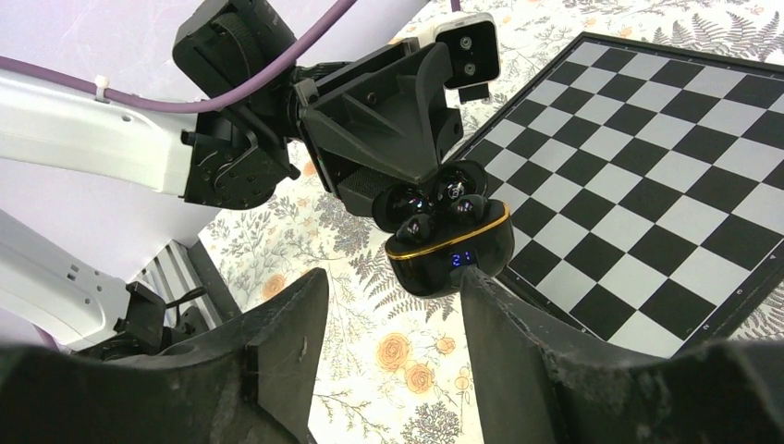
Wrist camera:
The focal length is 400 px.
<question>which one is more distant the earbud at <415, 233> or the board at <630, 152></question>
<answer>The board.</answer>
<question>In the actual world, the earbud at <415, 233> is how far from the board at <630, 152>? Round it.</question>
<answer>Approximately 32 centimeters.</answer>
